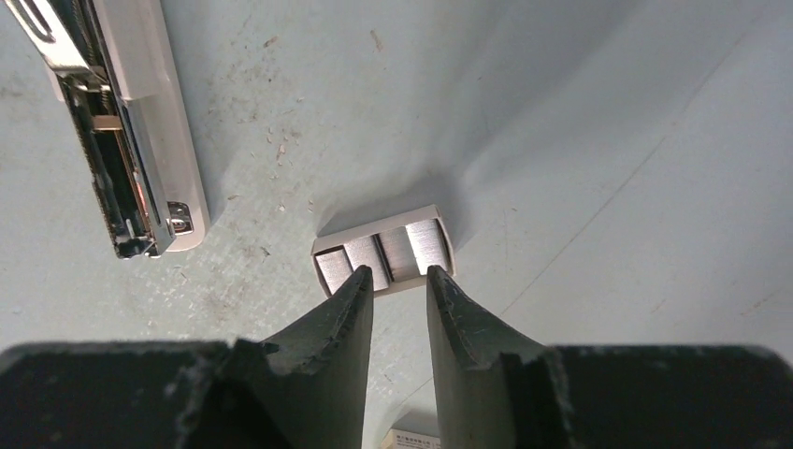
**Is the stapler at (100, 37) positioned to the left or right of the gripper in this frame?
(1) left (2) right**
(1)

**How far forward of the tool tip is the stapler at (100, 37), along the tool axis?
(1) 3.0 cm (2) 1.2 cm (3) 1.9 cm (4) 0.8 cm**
(1)

